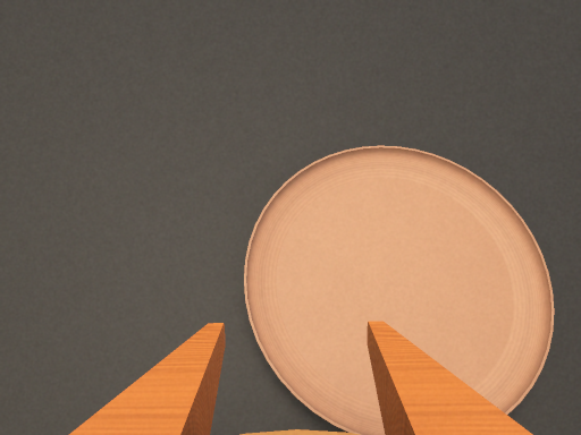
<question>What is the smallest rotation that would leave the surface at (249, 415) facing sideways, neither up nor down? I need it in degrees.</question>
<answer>Around 90 degrees</answer>
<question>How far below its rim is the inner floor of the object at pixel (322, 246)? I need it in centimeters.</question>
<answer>Around 0.9 centimeters</answer>
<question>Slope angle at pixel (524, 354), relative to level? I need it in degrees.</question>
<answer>Around 22 degrees</answer>
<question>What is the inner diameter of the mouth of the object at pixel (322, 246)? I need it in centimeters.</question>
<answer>Around 16.0 centimeters</answer>
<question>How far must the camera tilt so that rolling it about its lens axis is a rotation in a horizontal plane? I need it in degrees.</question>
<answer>Around 25 degrees</answer>
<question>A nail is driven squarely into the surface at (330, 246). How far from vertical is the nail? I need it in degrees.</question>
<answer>Around 0 degrees</answer>
